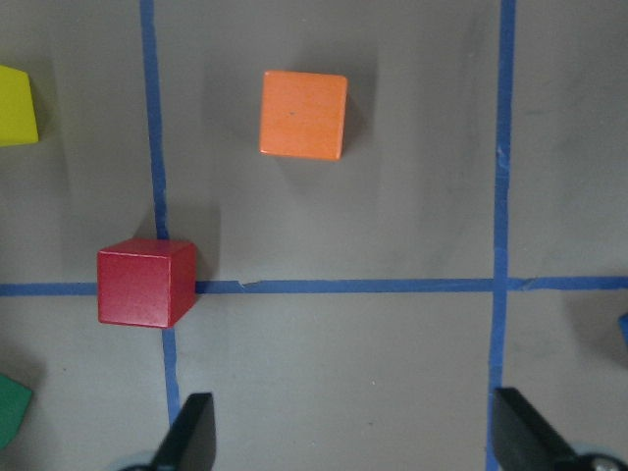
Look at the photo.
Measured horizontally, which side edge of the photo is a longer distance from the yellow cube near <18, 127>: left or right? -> right
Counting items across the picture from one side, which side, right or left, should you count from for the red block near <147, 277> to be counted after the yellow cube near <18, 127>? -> left
